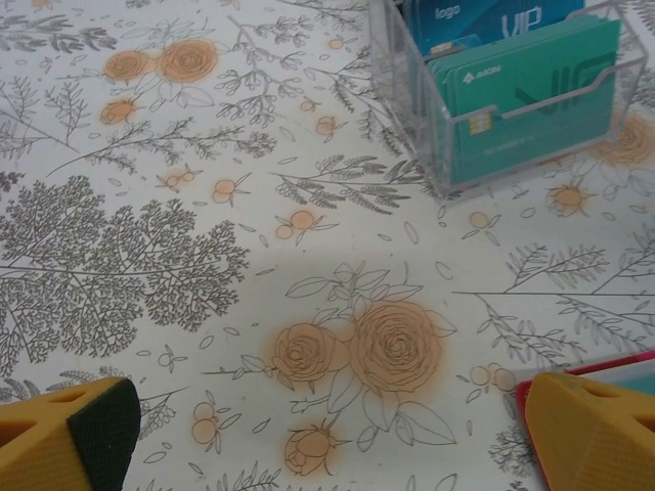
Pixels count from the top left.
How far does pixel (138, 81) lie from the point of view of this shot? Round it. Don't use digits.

twenty-six centimetres

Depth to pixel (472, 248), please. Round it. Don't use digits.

twenty centimetres

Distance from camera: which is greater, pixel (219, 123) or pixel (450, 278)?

pixel (219, 123)

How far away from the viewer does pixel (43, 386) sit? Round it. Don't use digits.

eighteen centimetres

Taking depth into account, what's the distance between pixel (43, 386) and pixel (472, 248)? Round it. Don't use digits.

twenty-one centimetres

